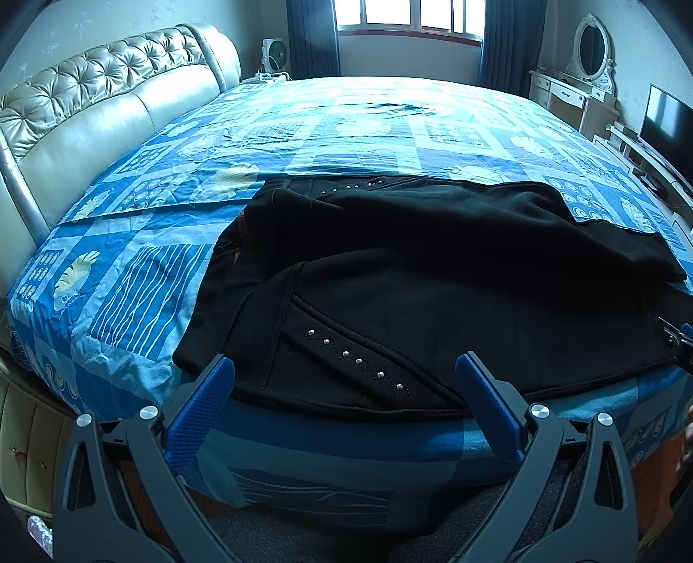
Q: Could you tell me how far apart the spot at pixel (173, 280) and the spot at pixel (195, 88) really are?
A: 1283 mm
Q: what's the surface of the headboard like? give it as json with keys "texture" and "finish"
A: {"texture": "button-tufted", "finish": "shiny"}
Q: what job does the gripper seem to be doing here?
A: folding or handling a garment
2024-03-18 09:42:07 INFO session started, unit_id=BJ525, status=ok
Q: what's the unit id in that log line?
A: BJ525
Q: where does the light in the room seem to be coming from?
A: the window at the back
